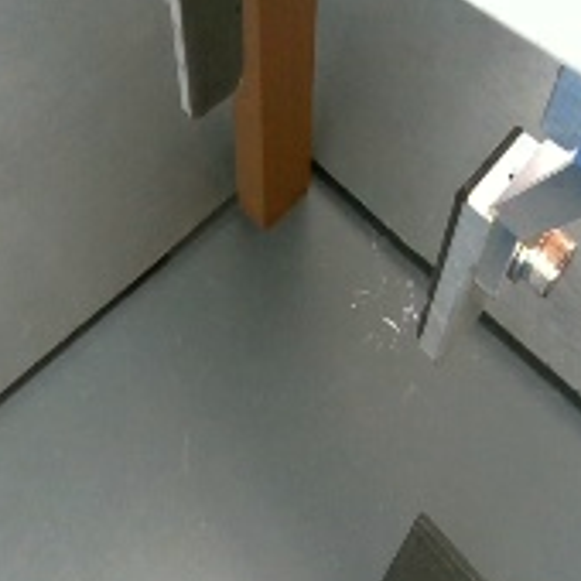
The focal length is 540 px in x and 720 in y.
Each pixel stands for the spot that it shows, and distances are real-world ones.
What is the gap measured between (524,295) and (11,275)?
12.02 inches

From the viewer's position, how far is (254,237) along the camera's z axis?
378mm

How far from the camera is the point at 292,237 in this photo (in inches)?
14.89

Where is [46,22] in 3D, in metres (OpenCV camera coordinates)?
(-0.146, -0.120, 0.316)

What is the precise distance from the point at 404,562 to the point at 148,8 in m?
0.29

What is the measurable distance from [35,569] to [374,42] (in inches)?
12.80

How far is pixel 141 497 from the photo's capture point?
28.8cm

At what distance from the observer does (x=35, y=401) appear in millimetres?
313

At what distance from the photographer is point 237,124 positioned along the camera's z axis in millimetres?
344

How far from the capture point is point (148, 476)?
0.963 ft

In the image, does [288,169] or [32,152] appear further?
[288,169]

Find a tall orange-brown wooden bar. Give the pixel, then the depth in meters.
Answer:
[275,66], 0.310 meters

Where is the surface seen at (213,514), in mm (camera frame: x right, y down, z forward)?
(-41, 90, 285)

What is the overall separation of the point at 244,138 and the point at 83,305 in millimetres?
129

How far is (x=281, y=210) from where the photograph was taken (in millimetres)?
385

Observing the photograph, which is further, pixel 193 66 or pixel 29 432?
pixel 29 432

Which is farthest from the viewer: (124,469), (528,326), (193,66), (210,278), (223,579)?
(210,278)

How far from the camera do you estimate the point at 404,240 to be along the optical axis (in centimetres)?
36.2
